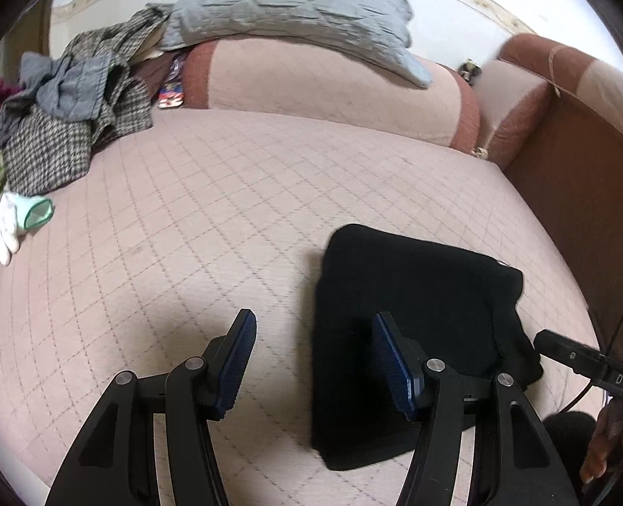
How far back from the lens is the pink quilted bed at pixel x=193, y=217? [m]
0.243 m.
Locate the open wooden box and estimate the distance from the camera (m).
Not in frame.
